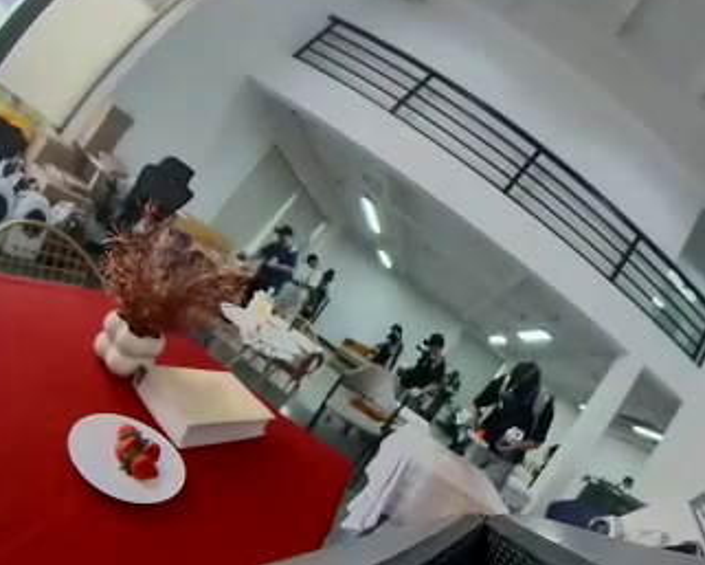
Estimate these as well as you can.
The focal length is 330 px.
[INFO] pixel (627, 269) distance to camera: 286.9 centimetres.
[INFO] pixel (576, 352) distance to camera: 384.8 centimetres.
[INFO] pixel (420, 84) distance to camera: 370.2 centimetres.
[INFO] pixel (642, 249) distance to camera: 283.4 centimetres.
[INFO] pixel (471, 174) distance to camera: 331.5 centimetres.
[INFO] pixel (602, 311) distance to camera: 276.2 centimetres.
